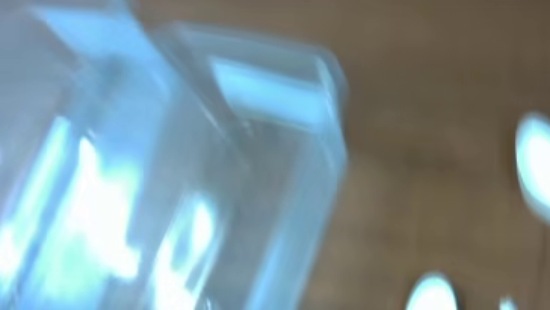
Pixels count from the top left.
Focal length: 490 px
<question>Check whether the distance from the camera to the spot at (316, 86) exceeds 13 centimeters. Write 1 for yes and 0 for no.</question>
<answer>1</answer>
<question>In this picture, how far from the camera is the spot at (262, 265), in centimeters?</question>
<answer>About 35.3 centimeters</answer>
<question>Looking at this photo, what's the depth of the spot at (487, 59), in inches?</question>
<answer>About 14.6 inches</answer>
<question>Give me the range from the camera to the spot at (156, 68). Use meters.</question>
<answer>About 0.454 meters</answer>
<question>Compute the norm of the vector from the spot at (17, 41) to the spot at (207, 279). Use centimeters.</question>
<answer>About 32.2 centimeters</answer>
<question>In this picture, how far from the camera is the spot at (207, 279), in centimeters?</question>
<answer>About 36.0 centimeters</answer>
